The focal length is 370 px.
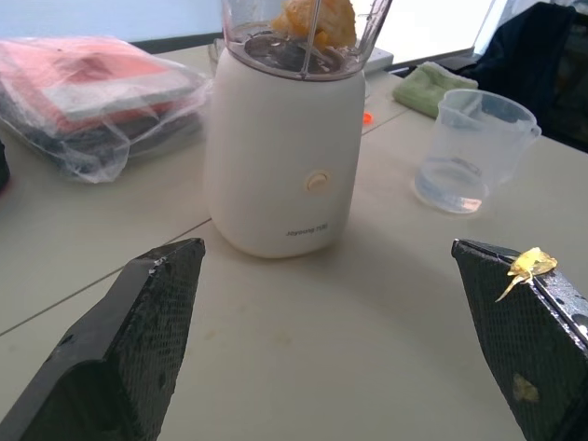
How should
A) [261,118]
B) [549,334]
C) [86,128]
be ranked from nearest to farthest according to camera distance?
[549,334] < [261,118] < [86,128]

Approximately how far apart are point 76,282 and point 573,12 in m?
1.404

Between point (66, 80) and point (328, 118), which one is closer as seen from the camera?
point (328, 118)

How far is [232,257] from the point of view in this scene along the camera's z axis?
1.051ft

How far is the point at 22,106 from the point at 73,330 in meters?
0.397

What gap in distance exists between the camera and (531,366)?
0.223ft

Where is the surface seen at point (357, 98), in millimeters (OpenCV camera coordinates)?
(46, -89, 267)

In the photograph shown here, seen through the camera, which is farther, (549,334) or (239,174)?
(239,174)

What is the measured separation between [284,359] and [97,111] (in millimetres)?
276

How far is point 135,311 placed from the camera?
0.205 feet

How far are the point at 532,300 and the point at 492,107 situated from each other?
40.2 cm

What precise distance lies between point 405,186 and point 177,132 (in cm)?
27.4

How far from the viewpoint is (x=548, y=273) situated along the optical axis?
0.231 feet

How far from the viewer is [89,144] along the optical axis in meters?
0.338

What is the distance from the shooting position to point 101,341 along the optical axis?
0.058 m

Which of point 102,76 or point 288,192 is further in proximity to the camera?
point 102,76

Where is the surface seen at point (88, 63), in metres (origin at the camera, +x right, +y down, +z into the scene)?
(-0.234, -0.179, 0.414)

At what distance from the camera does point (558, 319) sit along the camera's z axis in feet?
0.203

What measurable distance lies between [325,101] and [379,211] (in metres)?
0.183

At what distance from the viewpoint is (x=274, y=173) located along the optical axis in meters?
0.269

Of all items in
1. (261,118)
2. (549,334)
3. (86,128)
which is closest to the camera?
(549,334)

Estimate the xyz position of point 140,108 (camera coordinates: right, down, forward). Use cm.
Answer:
(-15.1, -11.0, 35.8)

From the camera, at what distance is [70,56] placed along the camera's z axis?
0.421 meters
